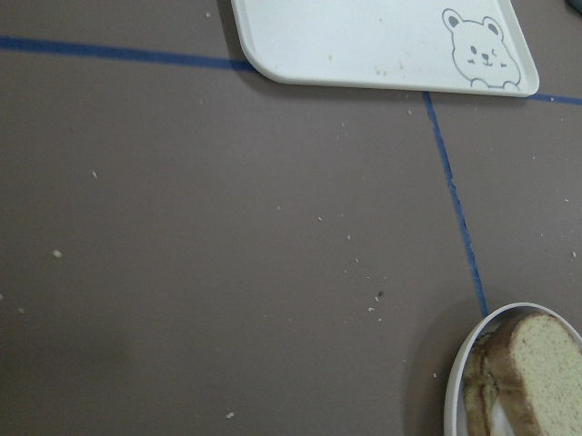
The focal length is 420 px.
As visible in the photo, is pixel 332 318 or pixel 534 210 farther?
pixel 534 210

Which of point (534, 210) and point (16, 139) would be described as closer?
point (16, 139)

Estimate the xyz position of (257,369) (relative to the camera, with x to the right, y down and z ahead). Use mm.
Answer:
(-21, 94, 267)

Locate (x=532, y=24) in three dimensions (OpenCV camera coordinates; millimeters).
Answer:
(315, -256, 550)

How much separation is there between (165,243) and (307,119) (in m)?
0.152

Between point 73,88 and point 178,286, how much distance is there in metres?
0.138

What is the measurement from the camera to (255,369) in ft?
0.876

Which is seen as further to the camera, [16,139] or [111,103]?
[111,103]

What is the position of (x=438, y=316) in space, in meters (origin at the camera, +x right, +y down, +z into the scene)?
(0.121, 0.079, 0.347)

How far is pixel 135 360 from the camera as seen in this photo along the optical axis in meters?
0.237

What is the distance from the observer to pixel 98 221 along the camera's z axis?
0.810 feet

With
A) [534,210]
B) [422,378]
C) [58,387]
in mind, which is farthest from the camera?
[534,210]

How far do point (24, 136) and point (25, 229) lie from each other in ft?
0.179

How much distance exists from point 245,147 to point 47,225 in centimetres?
13.5

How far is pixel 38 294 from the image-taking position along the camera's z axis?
224 millimetres

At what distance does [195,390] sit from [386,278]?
165 mm

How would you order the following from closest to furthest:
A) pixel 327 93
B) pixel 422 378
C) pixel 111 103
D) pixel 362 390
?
pixel 111 103
pixel 362 390
pixel 422 378
pixel 327 93

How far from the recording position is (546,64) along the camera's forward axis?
0.539 meters

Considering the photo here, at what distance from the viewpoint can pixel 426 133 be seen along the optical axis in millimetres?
398

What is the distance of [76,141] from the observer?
253 mm

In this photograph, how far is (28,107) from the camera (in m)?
0.246

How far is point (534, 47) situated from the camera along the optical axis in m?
0.535

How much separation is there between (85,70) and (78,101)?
0.075 feet
